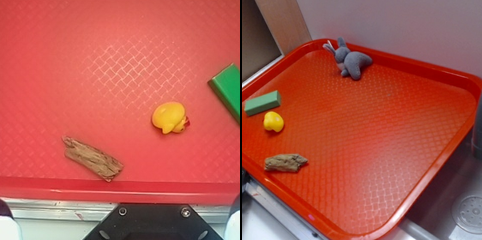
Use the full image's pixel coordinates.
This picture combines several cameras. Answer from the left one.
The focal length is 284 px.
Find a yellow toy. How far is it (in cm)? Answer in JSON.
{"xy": [170, 118], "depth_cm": 28.2}
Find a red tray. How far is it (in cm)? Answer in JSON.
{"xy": [108, 188], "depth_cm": 27.8}
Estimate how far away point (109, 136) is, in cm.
29.5
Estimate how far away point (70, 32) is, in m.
0.30
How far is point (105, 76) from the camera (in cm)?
30.1
